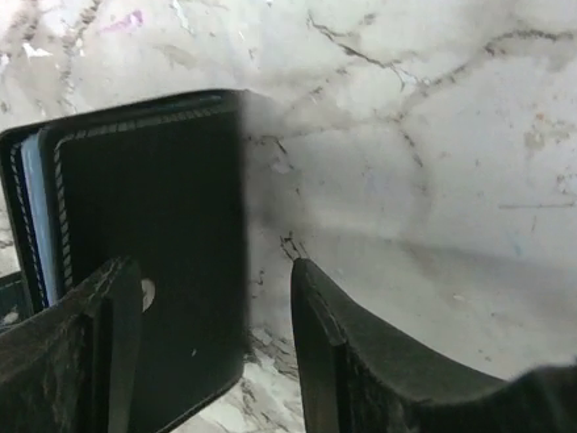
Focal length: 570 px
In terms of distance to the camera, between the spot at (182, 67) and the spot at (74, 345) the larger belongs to the spot at (182, 67).
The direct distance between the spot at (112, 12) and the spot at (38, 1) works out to 45 millimetres.
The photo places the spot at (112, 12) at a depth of 203 millimetres.
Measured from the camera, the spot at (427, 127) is 156 millimetres away.
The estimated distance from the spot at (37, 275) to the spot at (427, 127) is 112 millimetres.
